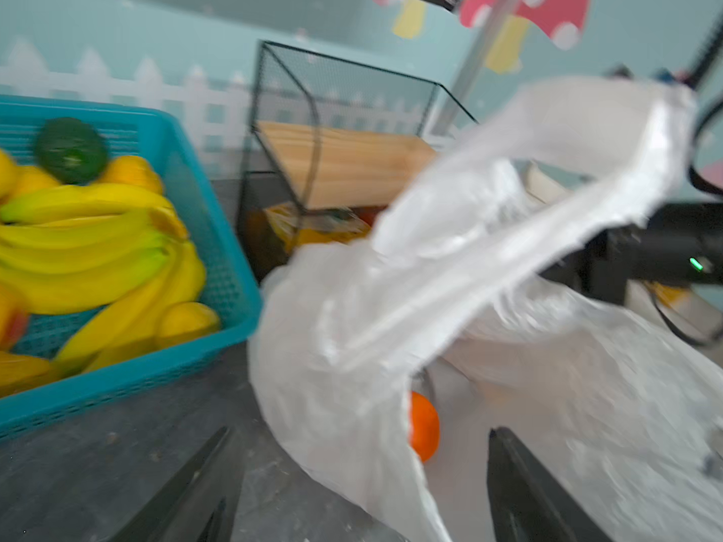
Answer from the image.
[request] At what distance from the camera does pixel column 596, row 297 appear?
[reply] 235 mm
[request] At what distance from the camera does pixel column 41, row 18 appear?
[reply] 358 mm
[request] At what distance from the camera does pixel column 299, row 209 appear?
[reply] 336 mm
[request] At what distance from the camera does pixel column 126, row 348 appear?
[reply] 321 mm
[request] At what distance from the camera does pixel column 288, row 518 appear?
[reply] 310 mm
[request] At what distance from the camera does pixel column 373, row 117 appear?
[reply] 498 mm
